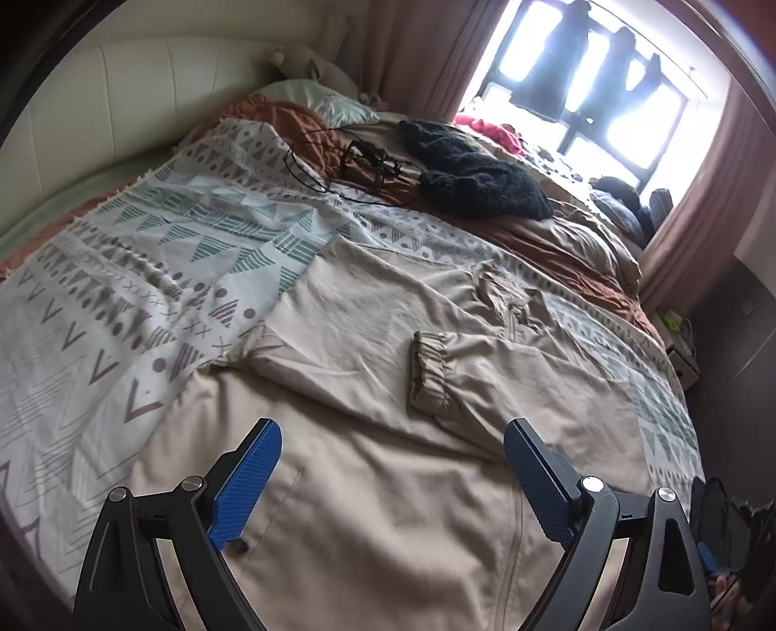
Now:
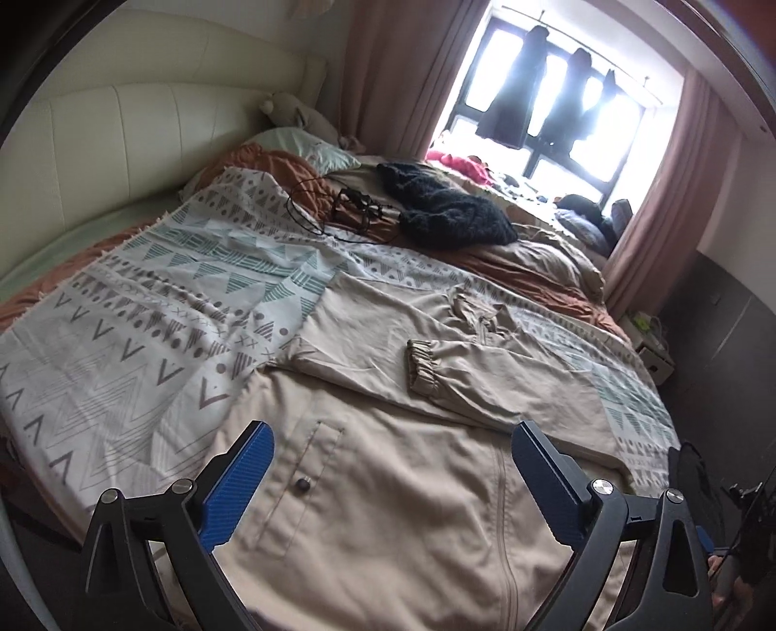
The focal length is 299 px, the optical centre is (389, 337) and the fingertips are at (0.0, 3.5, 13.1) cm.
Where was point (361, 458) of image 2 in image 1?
[323, 515]
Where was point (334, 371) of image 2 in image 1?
[303, 376]
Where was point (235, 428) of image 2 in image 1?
[159, 456]
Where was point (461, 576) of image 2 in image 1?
out of view
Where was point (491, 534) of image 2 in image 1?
[489, 611]
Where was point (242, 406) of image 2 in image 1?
[169, 426]
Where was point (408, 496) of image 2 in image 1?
[384, 569]
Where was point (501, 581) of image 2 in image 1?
out of view
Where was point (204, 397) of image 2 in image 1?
[132, 406]
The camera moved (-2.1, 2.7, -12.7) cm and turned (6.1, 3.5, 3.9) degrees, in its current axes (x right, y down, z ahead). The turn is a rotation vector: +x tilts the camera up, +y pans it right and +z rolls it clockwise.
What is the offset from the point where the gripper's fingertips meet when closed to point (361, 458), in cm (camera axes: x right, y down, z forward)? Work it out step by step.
Match in image 1: (323, 515)
Lens distortion: too large to triangulate
Depth ≈ 30.2 cm
Right of the camera ≈ -3.0 cm
Down from the camera ≈ 13.0 cm
Offset = (right, down, depth) - fingertips = (-3.0, 13.0, 30.2) - (0.0, 3.5, 13.1) = (-3.0, 9.5, 17.1) cm
Is that point where the fingertips would close? no
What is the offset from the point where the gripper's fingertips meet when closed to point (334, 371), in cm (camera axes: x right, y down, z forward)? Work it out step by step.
Match in image 1: (303, 376)
Lens distortion: small
With the camera's turn undone = (303, 376) rotated by (-6.1, -3.5, -3.9) degrees = (285, 417)
Shift in x = 285 - 334 = -49 px
Pixels from centre = 285 - 389 = -104 px
Depth = (focal length * move right - pixels from centre * move ahead) / shift = (299 * (-2.1) - (-104) * (-12.7)) / (-49) = (-627.9 - 1320.8) / (-49) = -1948.7 / (-49) = 39.8 cm
Right of the camera = (x - centre x) * depth / focal length = (334 - 389) * 39.8 / 299 = -7.3 cm
Down from the camera = (y - centre y) * depth / focal length = (371 - 337) * 39.8 / 299 = 4.5 cm
Offset = (right, down, depth) - fingertips = (-7.3, 4.5, 39.8) - (0.0, 3.5, 13.1) = (-7.3, 1.0, 26.7) cm
Is that point where the fingertips would close? no
